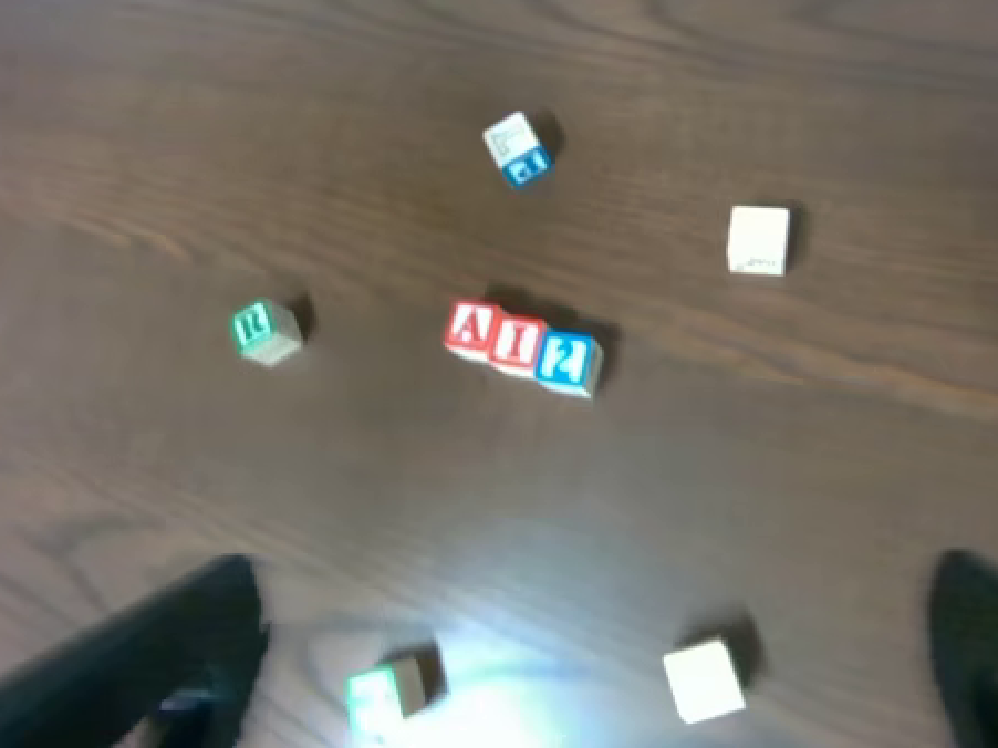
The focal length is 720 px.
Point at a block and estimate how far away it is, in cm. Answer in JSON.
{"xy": [514, 147], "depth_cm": 45.0}
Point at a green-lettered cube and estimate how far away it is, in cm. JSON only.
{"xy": [264, 324], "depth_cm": 45.9}
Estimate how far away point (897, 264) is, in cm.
40.3
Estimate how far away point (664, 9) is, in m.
0.484
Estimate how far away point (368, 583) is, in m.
0.430
